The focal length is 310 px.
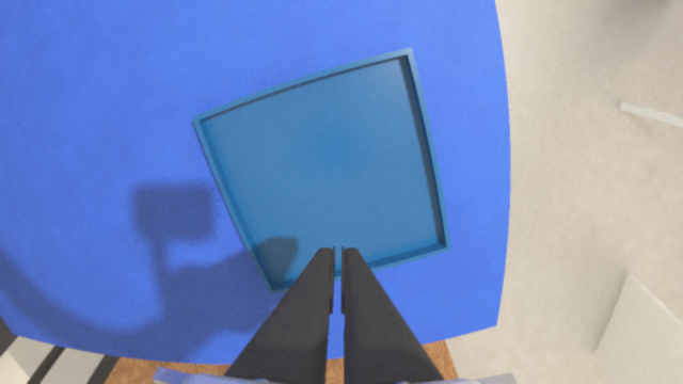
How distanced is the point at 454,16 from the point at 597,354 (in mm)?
2776

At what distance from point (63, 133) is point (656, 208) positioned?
242.1 centimetres

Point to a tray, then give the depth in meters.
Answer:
(331, 169), 0.229 meters

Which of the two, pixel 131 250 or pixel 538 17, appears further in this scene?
pixel 538 17

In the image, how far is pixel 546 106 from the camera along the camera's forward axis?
1021 mm

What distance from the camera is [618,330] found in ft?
4.63

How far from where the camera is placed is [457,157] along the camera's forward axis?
0.23 meters

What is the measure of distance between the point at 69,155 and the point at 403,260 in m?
0.33

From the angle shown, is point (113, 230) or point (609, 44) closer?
point (113, 230)

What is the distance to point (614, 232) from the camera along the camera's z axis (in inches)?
49.05

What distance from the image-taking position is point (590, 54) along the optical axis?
93.2 centimetres

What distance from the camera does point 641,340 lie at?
115.6 centimetres

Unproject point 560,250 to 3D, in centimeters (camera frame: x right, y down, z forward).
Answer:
(109.2, 29.0, 126.7)

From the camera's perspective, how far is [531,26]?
0.91 metres

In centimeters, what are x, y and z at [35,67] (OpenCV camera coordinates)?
(-30.9, -12.6, 18.7)

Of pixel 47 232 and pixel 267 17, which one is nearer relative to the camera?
pixel 267 17

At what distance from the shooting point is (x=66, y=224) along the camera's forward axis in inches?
9.82

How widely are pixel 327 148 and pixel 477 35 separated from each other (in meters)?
0.14
